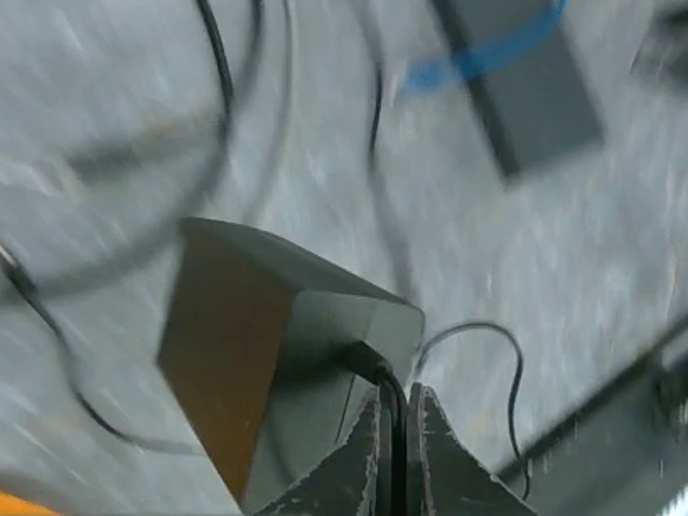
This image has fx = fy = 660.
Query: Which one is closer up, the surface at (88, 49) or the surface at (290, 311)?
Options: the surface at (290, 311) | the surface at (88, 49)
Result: the surface at (290, 311)
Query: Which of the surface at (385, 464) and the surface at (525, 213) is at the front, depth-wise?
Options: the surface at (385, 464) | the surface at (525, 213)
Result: the surface at (385, 464)
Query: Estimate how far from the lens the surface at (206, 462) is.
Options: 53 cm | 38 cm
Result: 38 cm
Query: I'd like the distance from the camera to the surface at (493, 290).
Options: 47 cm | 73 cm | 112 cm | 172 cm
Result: 47 cm
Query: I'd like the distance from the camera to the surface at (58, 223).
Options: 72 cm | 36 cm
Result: 36 cm
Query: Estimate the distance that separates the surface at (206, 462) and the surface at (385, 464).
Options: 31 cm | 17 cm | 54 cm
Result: 31 cm
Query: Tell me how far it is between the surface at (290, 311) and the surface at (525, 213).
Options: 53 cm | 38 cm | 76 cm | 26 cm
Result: 38 cm
